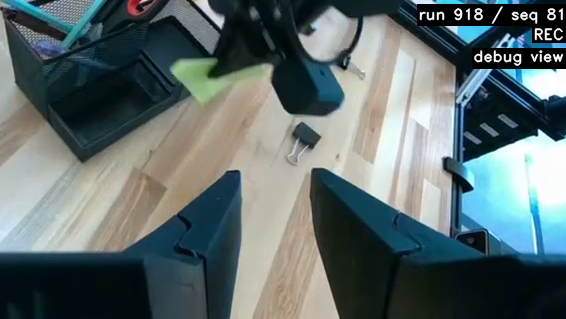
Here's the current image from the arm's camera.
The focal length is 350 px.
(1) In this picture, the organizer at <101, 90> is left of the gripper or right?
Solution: left
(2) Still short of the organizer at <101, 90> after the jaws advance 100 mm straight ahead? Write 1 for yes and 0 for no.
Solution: 1
